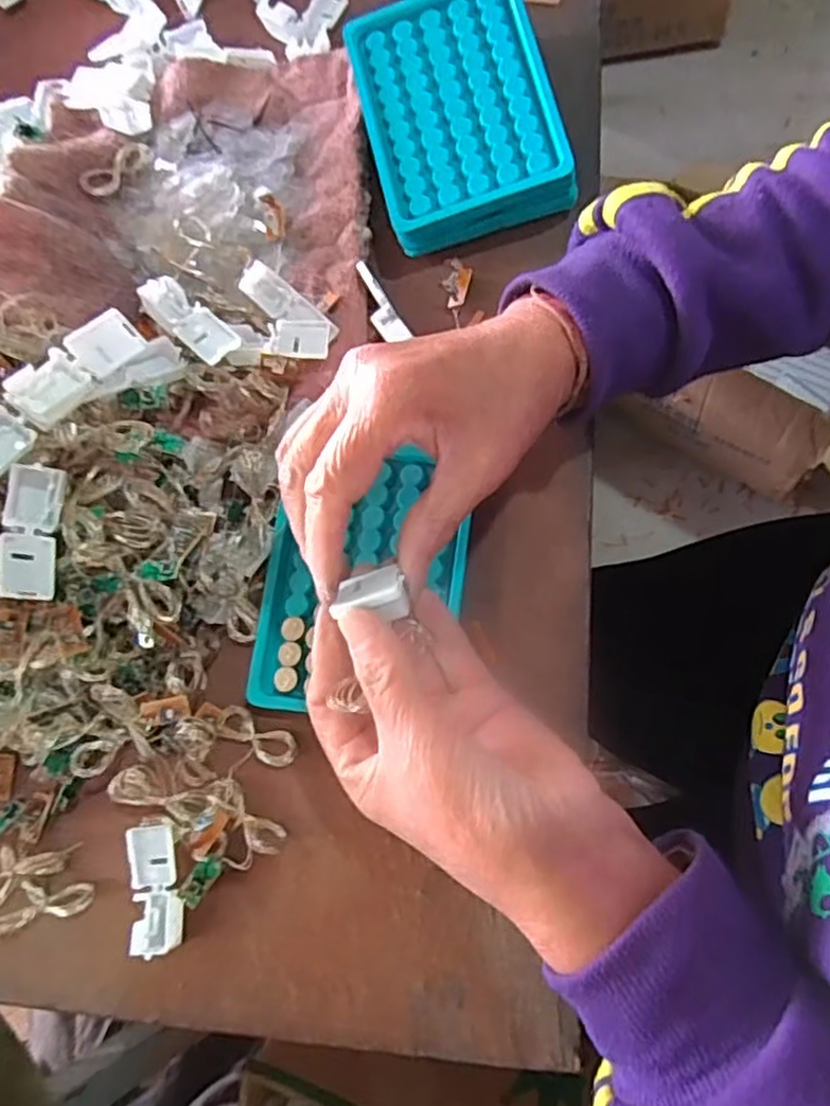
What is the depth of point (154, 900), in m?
0.32
